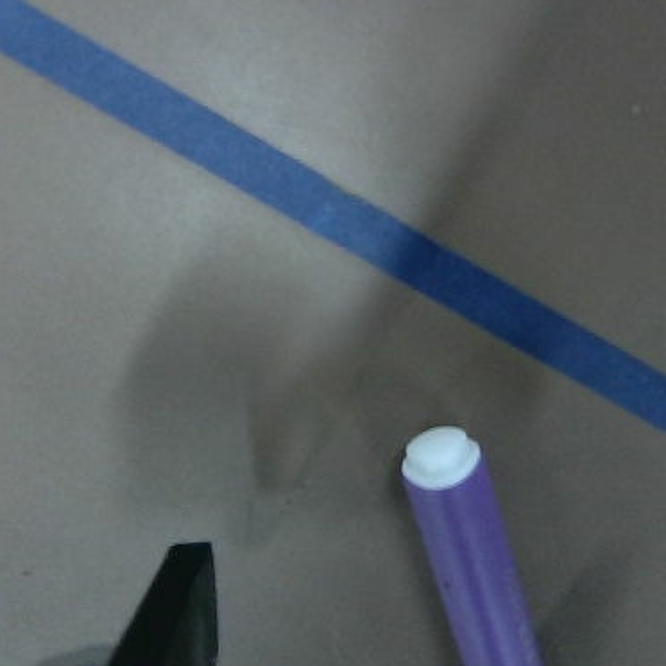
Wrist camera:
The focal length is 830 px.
Required end-effector translation to the purple pen @ (444, 468)?

1mm to the left / 20mm up / 3mm back

